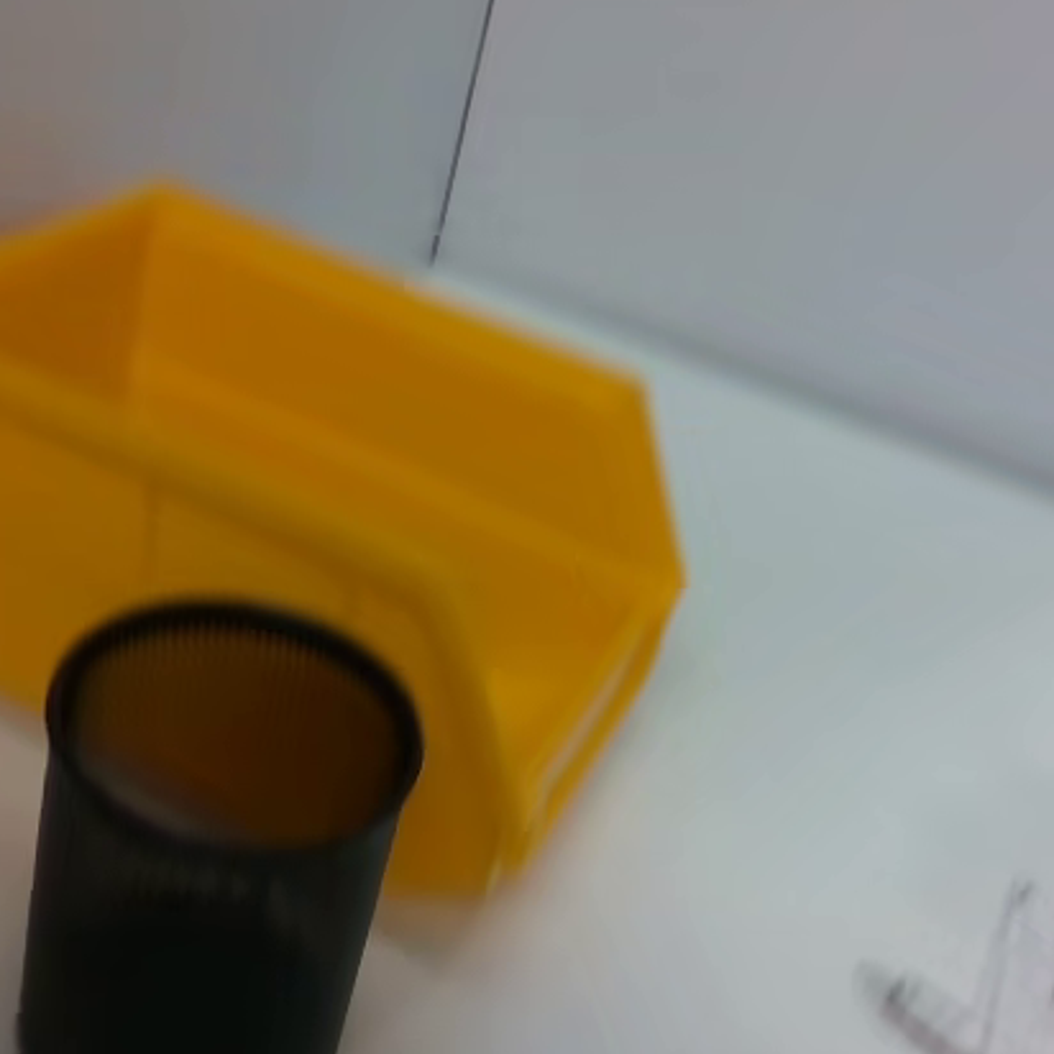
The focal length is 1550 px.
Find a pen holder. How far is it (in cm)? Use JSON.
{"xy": [226, 906], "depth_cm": 31.9}
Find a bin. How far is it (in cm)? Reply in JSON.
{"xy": [285, 423], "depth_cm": 53.1}
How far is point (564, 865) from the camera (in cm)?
47.4
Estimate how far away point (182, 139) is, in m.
0.57
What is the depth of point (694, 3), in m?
0.73
